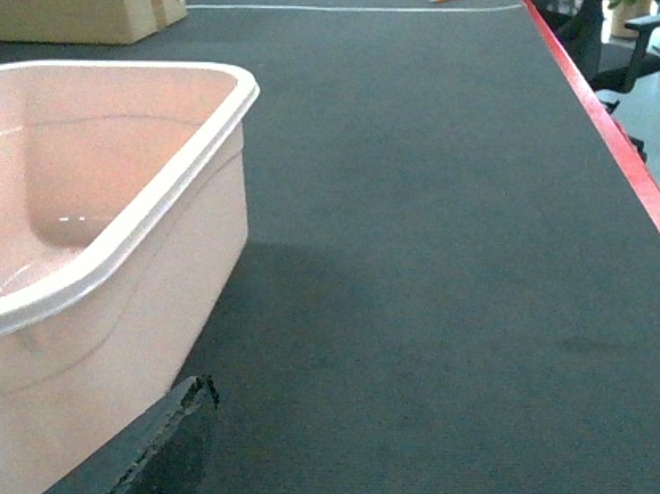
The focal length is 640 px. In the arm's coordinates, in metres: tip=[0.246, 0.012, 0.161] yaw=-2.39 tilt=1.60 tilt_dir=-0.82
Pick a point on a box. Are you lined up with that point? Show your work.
Box: pixel (67, 268)
Where the gripper would land if lowered straight down: below the image
Error right in the image ≈ -0.145 m
Error up in the image ≈ 0.137 m
Image right, in the arm's axes = (cos(yaw), sin(yaw)) = (cos(-2.39), sin(-2.39)) = (-0.731, -0.683)
Image up, in the arm's axes = (-sin(yaw), cos(yaw)) = (0.683, -0.731)
Move = error right * image right + error up * image up = -0.145 * (-0.731, -0.683) + 0.137 * (0.683, -0.731) = (0.200, -0.001) m
Target = tip + move = (0.246, 0.012) + (0.200, -0.001) = (0.446, 0.011) m
Length of the move = sqrt(0.200^2 + (-0.001)^2) = 0.200 m
Lined up (within 0.02 m)? 0.200 >= 0.02, so no
